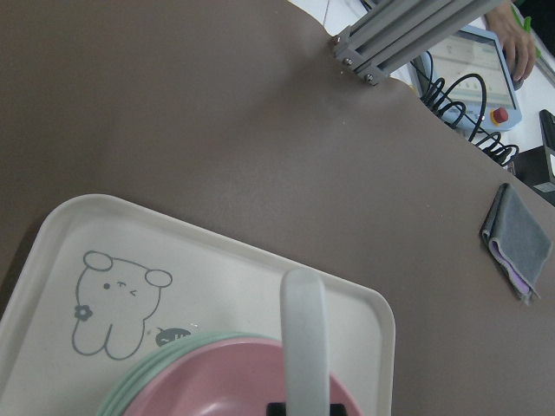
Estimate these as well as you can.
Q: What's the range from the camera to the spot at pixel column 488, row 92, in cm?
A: 80.8 centimetres
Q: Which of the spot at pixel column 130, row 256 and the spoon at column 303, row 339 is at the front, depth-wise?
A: the spoon at column 303, row 339
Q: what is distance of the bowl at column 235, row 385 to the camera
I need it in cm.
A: 24.5 centimetres
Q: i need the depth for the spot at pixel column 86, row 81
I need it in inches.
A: 11.4 inches
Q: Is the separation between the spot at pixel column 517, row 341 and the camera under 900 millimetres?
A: yes
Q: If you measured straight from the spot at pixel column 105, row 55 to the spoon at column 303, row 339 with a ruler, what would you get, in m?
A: 0.268 metres
